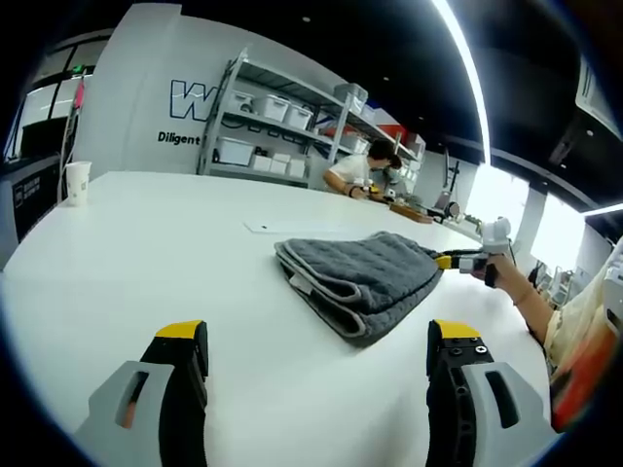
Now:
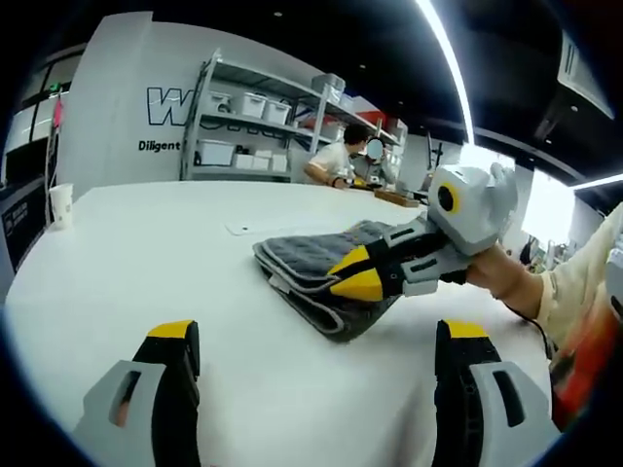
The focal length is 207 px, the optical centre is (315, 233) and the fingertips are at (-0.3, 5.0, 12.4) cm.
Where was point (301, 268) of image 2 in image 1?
[324, 270]
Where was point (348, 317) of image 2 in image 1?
[370, 322]
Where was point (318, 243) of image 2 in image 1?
[339, 249]
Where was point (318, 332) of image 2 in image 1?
[338, 335]
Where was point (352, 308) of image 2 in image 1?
[374, 313]
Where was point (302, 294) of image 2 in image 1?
[325, 295]
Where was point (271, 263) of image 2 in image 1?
[293, 262]
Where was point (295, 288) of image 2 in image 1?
[319, 289]
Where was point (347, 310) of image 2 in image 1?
[368, 315]
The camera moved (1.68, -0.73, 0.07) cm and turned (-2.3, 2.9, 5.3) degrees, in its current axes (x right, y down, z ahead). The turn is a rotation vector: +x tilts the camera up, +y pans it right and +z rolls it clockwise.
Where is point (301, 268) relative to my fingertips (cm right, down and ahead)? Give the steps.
Same point in image 1: (324, 270)
Lens distortion: small
Without the rotation = (324, 270) rotated by (2.3, -2.9, -5.3) degrees = (316, 261)
Parallax in x = 316 - 301 = 15 px
Pixels from centre = 316 - 315 = 1 px
Depth = (focal length * move right - pixels from centre * move ahead) / parallax = (207 * 1.68 - 1 * 0.07) / 15 = (347.76 - 0.07) / 15 = 347.69 / 15 = 23.2 cm
Right of the camera = (x - centre x) * depth / focal length = (301 - 315) * 23.2 / 207 = -1.6 cm
Down from the camera = (y - centre y) * depth / focal length = (268 - 233) * 23.2 / 207 = 3.9 cm
From the fingertips = (right, down, depth) - fingertips = (-1.6, 3.9, 23.2) - (-0.3, 5.0, 12.4) = (-1.3, -1.1, 10.8) cm
Between the fingers? no
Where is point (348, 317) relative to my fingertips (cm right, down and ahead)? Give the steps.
Same point in image 1: (370, 322)
Lens distortion: too large to triangulate
Depth by eye ~ 18.0 cm
Right of the camera ~ 3.1 cm
Down from the camera ~ 7.9 cm
From the fingertips = (right, down, depth) - fingertips = (3.1, 7.9, 18.0) - (-0.3, 5.0, 12.4) = (3.4, 2.9, 5.6) cm
Between the fingers? no
